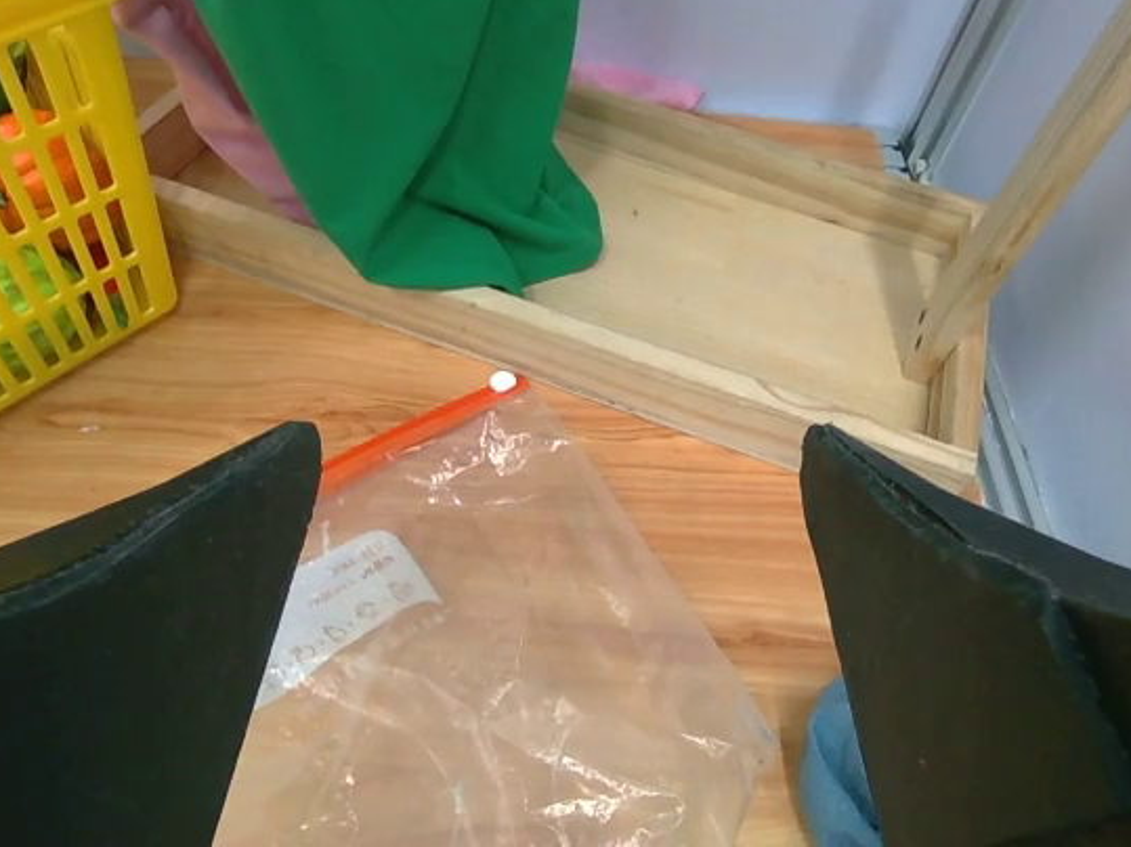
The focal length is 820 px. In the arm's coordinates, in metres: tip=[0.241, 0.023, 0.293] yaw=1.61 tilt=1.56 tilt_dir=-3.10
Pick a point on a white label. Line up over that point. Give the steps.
White label: pixel (349, 606)
Where the gripper would land: (510, 780)
Gap right in the image ≈ -0.086 m
Gap up in the image ≈ 0.076 m
Image right, in the arm's axes = (cos(yaw), sin(yaw)) = (cos(1.61), sin(1.61)) = (-0.039, 0.999)
Image up, in the arm's axes = (-sin(yaw), cos(yaw)) = (-0.999, -0.039)
Move = gap right × image right + gap up × image up = -0.086 × (-0.039, 0.999) + 0.076 × (-0.999, -0.039) = (-0.073, -0.089) m
Target = tip + move = (0.241, 0.023) + (-0.073, -0.089) = (0.168, -0.066) m
Distance to move = √((-0.073)² + (-0.089)²) = 0.115 m
Already lined up (within 0.02 m)? 0.115 ≥ 0.02, so no
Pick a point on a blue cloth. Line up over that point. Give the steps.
Blue cloth: pixel (840, 787)
Where the gripper would land: (510, 780)
Gap right in the image ≈ 0.143 m
Gap up in the image ≈ -0.007 m
Image right, in the arm's axes = (cos(yaw), sin(yaw)) = (cos(1.61), sin(1.61)) = (-0.039, 0.999)
Image up, in the arm's axes = (-sin(yaw), cos(yaw)) = (-0.999, -0.039)
Move = gap right × image right + gap up × image up = 0.143 × (-0.039, 0.999) + (-0.007) × (-0.999, -0.039) = (0.001, 0.143) m
Target = tip + move = (0.241, 0.023) + (0.001, 0.143) = (0.242, 0.166) m
Distance to move = √(0.001² + 0.143²) = 0.143 m
Already lined up (within 0.02 m)? 0.143 ≥ 0.02, so no
